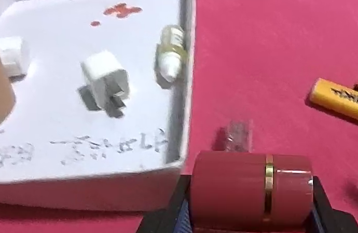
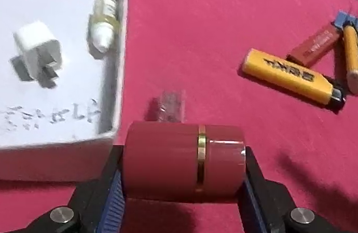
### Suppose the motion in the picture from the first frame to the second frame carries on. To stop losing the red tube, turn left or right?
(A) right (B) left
(B)

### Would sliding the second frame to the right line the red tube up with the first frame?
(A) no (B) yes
(B)

